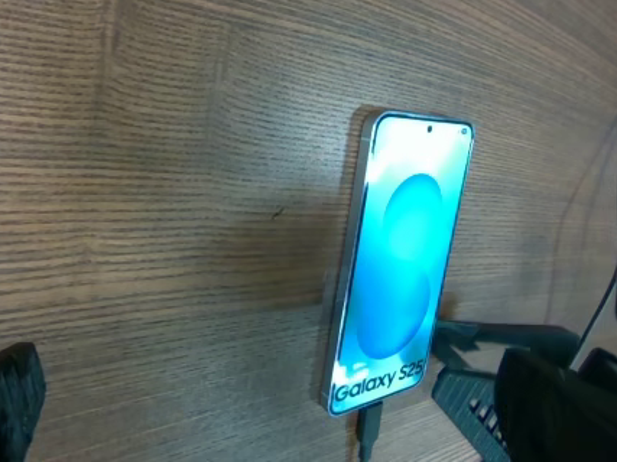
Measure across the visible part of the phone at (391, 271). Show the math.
Actual size ≈ 14.4 cm
Opposite edges: (366, 405), (421, 115)
Apparent size = √((421 − 366)² + (405 − 115)²) = 295 px
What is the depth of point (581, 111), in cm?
31.2
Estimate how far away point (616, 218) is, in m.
0.401
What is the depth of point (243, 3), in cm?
15.3
